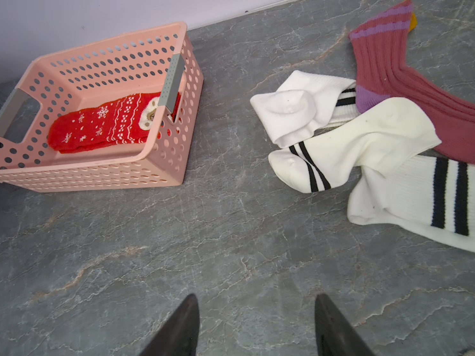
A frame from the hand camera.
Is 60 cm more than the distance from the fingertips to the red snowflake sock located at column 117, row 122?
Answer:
Yes
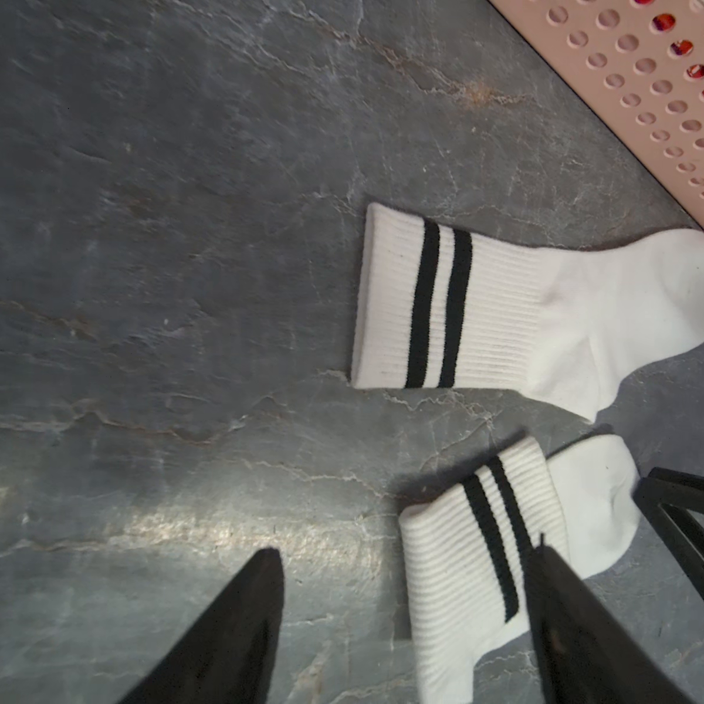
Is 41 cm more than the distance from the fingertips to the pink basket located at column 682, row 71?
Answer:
Yes
